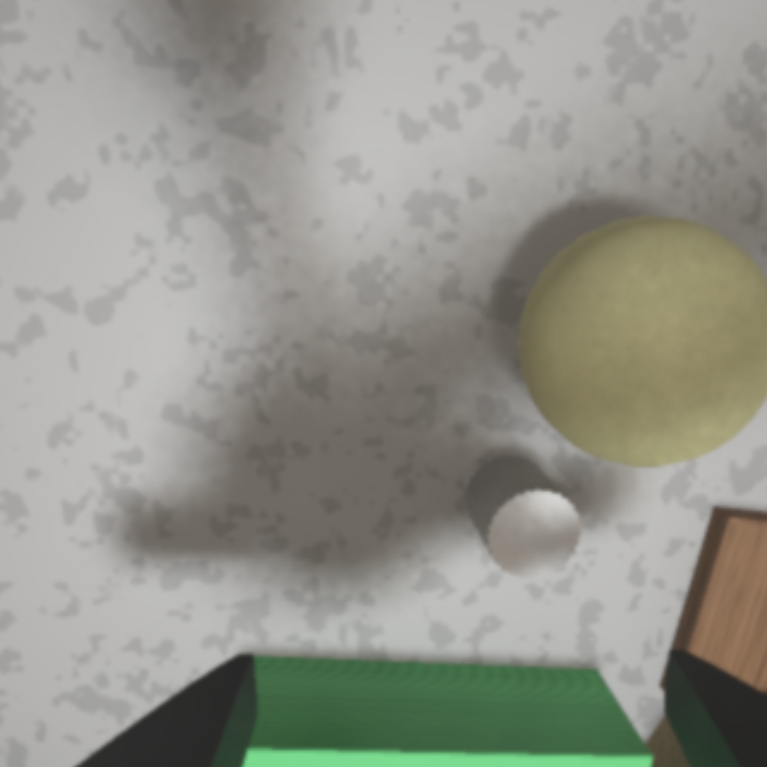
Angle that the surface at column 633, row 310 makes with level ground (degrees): 38
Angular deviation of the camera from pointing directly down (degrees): 16
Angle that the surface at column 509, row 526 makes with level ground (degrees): 1
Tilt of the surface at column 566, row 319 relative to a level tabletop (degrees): 63
